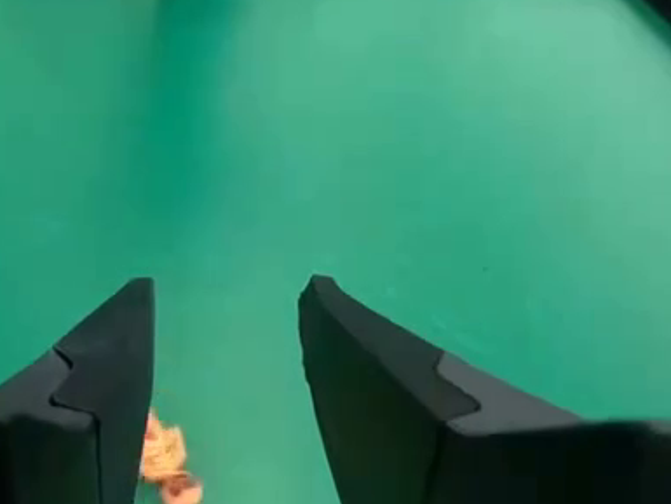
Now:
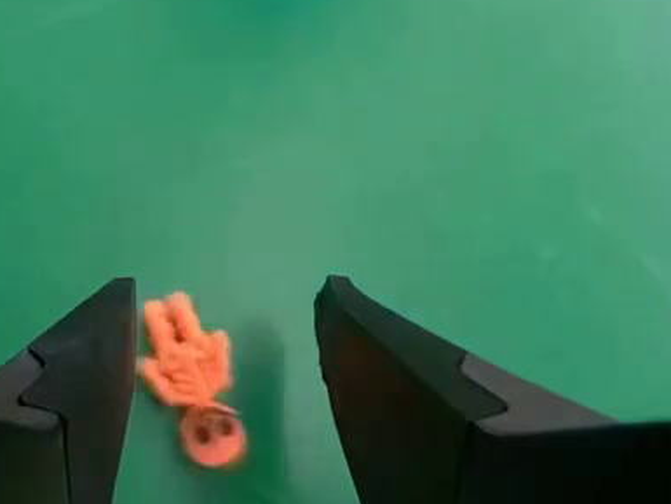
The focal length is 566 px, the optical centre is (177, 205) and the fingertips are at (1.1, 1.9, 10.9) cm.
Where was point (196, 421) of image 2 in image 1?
[169, 484]
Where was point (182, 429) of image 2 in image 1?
[161, 492]
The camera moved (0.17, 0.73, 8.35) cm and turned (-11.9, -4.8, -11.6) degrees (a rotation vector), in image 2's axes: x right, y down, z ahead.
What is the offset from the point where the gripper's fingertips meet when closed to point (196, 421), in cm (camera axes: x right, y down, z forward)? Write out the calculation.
Match in image 1: (169, 484)
Lens distortion: small
With the camera's turn undone = (169, 484) rotated by (11.9, 4.8, 11.6) degrees = (175, 348)
Disparity in y = 348 - 421 = -73 px
Pixels from centre = 348 - 205 = 143 px
Depth = (focal length · move down - pixels from centre · move ahead) / disparity = (566 · 0.73 - 143 · 8.35) / (-73) = (413.18 - 1194.05) / (-73) = -780.87 / (-73) = 10.7 cm
Right of the camera = (x - centre x) · depth / focal length = (196 - 177) · 10.7 / 566 = 0.4 cm
Down from the camera = (y - centre y) · depth / focal length = (421 - 205) · 10.7 / 566 = 4.1 cm
Offset = (right, down, depth) - fingertips = (0.4, 4.1, 10.7) - (1.1, 1.9, 10.9) = (-0.7, 2.2, -0.2) cm
Is that point where the fingertips would close? no
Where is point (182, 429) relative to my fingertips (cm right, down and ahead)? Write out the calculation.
Match in image 1: (161, 492)
Lens distortion: small
With the camera's turn undone = (161, 492) rotated by (11.9, 4.8, 11.6) degrees = (166, 353)
Disparity in y = 353 - 429 = -76 px
Pixels from centre = 353 - 205 = 148 px
Depth = (focal length · move down - pixels from centre · move ahead) / disparity = (566 · 0.73 - 148 · 8.35) / (-76) = (413.18 - 1235.8) / (-76) = -822.62 / (-76) = 10.8 cm
Right of the camera = (x - centre x) · depth / focal length = (182 - 177) · 10.8 / 566 = 0.1 cm
Down from the camera = (y - centre y) · depth / focal length = (429 - 205) · 10.8 / 566 = 4.3 cm
Offset = (right, down, depth) - fingertips = (0.1, 4.3, 10.8) - (1.1, 1.9, 10.9) = (-1.0, 2.4, -0.1) cm
Is that point where the fingertips would close? no
